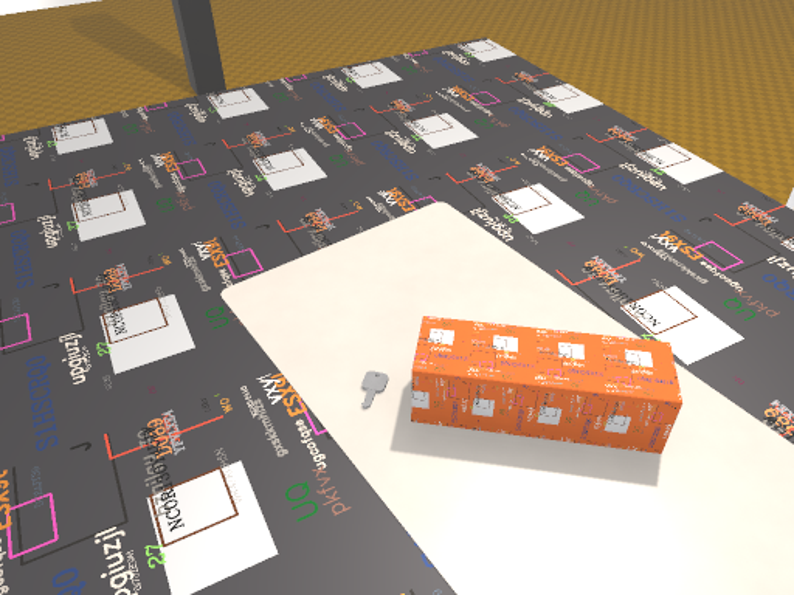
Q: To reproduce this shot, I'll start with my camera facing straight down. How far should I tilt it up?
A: About 49°
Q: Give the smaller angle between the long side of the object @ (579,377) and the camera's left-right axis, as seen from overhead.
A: About 10°
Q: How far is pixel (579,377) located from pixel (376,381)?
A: About 7.1 in
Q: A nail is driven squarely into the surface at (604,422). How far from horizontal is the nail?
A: About 0°
